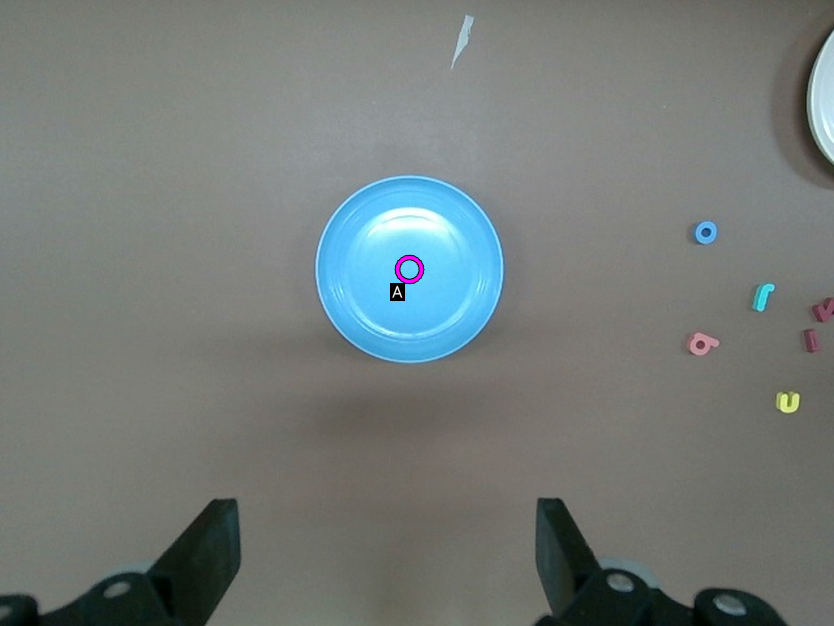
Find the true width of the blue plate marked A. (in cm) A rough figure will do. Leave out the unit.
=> 20
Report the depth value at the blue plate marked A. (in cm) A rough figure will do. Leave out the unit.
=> 55
